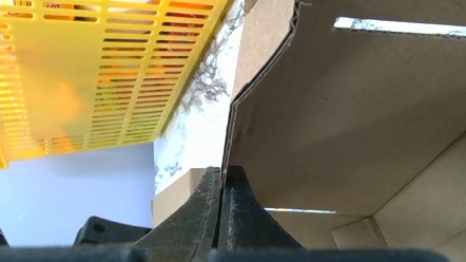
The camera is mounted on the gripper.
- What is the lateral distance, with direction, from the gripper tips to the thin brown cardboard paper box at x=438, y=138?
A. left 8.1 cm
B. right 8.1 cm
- B
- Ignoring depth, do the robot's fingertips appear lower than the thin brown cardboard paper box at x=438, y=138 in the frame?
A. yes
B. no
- A
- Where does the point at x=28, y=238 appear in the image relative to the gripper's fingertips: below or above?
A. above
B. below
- B
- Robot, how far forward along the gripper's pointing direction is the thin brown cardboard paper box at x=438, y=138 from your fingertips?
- 1.6 cm.
